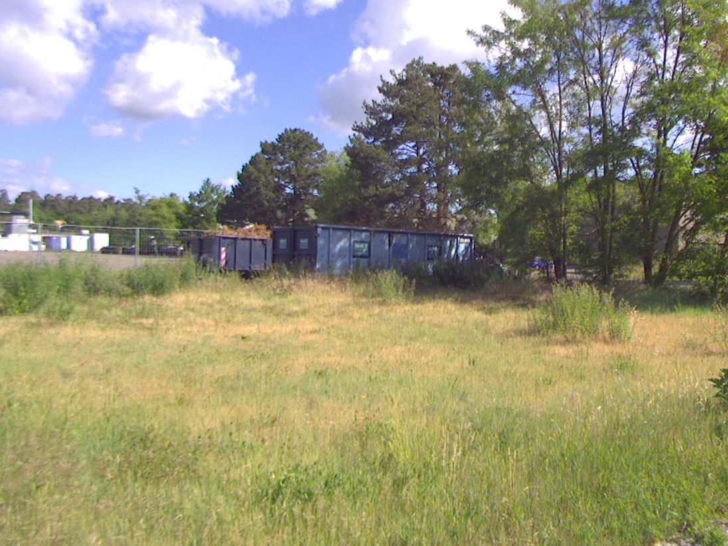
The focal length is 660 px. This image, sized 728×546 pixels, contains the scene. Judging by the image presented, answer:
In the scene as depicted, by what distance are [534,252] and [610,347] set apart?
10062 millimetres

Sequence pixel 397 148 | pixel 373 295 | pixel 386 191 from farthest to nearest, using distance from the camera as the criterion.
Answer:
pixel 397 148 > pixel 386 191 > pixel 373 295

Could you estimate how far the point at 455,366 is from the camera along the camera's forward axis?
26.7 ft

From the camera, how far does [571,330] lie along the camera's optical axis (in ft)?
34.8

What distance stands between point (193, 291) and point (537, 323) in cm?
806

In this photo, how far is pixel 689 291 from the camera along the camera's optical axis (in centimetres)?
1610

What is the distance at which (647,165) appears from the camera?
1860cm

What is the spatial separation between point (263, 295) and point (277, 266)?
1.69m

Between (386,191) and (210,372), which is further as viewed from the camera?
(386,191)

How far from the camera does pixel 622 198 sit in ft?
71.5

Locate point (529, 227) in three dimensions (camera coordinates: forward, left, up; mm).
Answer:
(20593, -5257, 1384)

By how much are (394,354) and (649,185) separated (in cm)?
1548

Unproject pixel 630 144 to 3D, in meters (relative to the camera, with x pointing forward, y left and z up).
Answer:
(16.29, -6.80, 3.17)

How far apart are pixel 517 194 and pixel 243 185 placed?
63.9 metres

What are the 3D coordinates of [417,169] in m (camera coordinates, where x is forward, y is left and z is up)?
(62.66, -5.14, 9.47)

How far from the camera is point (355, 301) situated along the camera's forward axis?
1574 cm

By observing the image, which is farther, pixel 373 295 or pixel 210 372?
pixel 373 295

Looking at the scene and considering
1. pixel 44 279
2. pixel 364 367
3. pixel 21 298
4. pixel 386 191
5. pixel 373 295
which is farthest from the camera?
pixel 386 191

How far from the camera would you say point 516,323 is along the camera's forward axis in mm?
11593

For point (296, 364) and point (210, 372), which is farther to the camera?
point (296, 364)

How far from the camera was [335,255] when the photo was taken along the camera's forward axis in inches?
764

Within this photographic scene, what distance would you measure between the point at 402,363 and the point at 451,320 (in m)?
4.09

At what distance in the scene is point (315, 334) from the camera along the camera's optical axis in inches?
432
